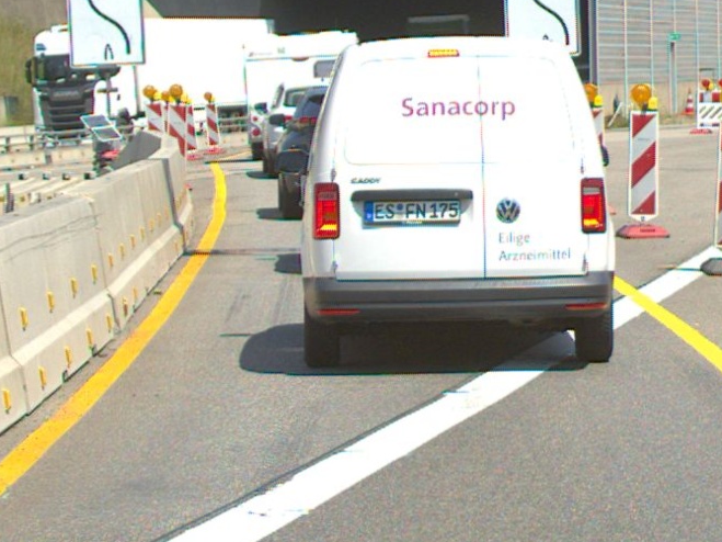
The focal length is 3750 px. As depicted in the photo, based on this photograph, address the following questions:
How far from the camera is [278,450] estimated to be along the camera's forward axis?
639 inches

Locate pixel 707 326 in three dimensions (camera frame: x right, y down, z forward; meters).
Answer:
(2.22, 0.35, 23.97)

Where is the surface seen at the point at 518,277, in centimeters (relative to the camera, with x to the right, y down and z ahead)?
(84, 3, 2005)

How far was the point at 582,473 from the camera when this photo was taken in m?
15.1

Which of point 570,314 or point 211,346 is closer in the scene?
point 570,314

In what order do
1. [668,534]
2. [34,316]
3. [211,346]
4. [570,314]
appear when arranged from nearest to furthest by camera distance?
[668,534], [34,316], [570,314], [211,346]

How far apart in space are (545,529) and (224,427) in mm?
4412

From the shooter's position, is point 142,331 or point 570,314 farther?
point 142,331

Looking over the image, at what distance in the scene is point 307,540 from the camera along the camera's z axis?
13.1m

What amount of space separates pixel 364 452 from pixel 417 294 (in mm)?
4231

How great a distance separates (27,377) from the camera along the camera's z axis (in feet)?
56.7

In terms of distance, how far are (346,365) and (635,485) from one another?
6269 mm

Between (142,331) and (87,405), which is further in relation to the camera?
(142,331)

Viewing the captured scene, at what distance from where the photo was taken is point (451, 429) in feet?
55.8

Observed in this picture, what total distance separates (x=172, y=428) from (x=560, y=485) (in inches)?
130

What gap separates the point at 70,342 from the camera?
19.3 m

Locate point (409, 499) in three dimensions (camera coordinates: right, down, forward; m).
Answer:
(0.18, 0.85, 14.18)

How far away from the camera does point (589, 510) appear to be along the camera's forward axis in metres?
13.8

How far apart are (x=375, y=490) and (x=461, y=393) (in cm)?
458

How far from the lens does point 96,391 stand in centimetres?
1963

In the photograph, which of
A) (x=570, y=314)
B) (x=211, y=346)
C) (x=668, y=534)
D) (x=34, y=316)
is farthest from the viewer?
(x=211, y=346)

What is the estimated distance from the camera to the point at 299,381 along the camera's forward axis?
2020 cm

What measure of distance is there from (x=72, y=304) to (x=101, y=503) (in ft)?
19.5
